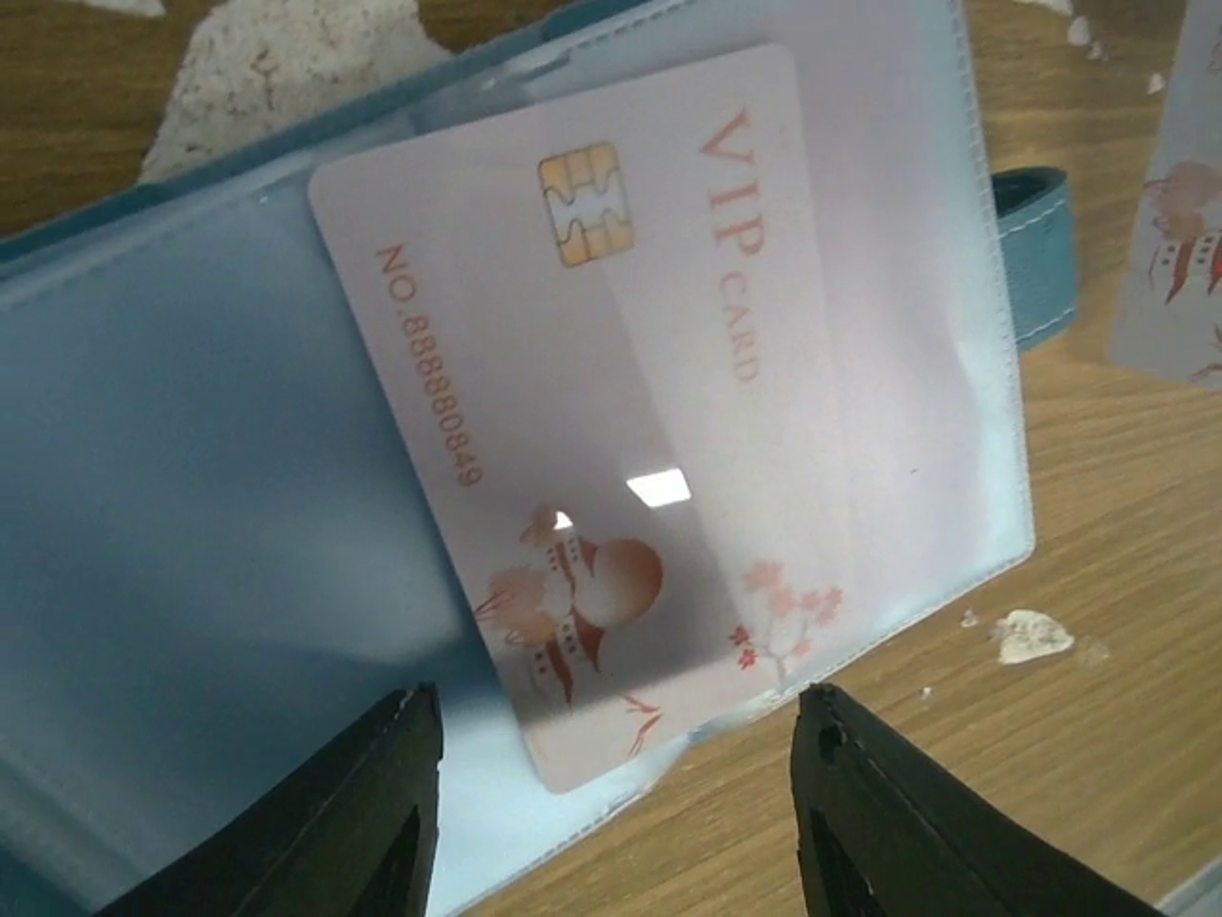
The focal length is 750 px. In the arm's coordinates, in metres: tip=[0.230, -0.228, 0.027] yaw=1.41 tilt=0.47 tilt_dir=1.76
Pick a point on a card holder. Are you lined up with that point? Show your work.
Card holder: pixel (226, 574)
Spot straight below the gripper: (592, 707)
Error right in the picture ≈ -0.041 m
Error up in the picture ≈ 0.027 m
Picture right, in the arm's axes = (cos(yaw), sin(yaw)) = (cos(1.41), sin(1.41)) = (0.160, 0.987)
Picture up, in the arm's axes = (-sin(yaw), cos(yaw)) = (-0.987, 0.160)
Move = error right * picture right + error up * picture up = -0.041 * (0.160, 0.987) + 0.027 * (-0.987, 0.160) = (-0.033, -0.036) m
Target = tip + move = (0.230, -0.228) + (-0.033, -0.036) = (0.197, -0.264) m
Length of the move = sqrt((-0.033)^2 + (-0.036)^2) = 0.049 m
Lined up (within 0.02 m)? 0.049 >= 0.02, so no
